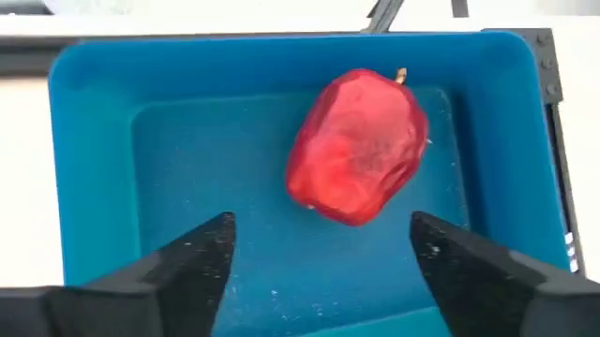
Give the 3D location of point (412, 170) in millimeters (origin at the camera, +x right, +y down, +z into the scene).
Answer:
(63, 0, 164)

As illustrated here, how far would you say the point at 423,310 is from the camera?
8.65 inches

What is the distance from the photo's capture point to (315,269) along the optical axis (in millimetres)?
214

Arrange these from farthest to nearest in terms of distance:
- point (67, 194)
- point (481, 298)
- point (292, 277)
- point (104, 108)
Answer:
point (292, 277), point (104, 108), point (67, 194), point (481, 298)

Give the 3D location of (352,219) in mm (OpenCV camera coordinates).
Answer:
(29, 26, 160)

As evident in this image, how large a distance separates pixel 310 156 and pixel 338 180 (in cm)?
1.9

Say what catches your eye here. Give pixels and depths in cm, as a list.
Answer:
- red apple (356, 144): 15.8 cm
- blue tray (104, 178): 17.4 cm

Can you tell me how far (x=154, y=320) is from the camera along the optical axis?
0.054 metres

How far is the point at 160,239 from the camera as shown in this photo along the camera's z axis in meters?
0.200

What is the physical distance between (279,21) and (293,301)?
20.8 centimetres

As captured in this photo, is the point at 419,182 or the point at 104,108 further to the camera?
the point at 419,182

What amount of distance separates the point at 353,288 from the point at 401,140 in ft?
0.381

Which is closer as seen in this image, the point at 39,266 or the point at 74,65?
the point at 74,65

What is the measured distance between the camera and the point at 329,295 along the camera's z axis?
212 millimetres

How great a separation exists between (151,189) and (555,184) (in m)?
0.253

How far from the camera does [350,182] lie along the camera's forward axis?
0.157 metres

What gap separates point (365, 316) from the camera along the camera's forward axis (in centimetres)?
21.3

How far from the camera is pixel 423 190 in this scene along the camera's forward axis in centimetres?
23.3
